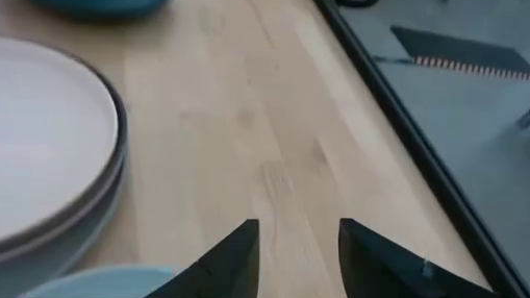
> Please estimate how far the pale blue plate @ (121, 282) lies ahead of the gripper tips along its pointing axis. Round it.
7cm
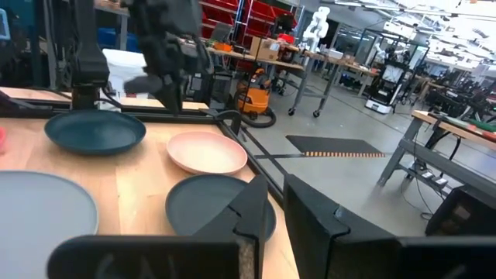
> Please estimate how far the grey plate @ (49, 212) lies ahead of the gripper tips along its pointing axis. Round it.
20cm
